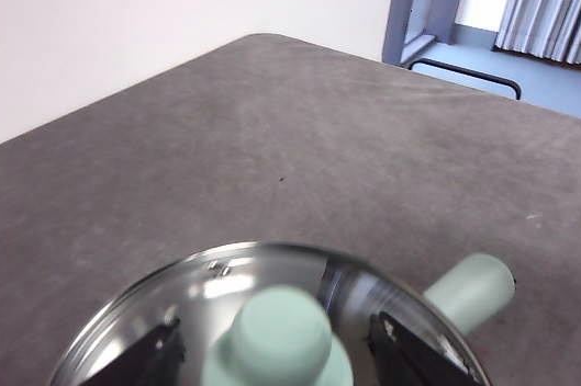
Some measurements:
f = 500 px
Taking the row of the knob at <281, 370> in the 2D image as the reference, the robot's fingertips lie above it.
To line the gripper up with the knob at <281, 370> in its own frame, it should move 0.1 cm to the right and 2.3 cm down.
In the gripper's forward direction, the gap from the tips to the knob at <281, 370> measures 0.5 cm.
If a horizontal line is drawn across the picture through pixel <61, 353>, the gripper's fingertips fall above it.
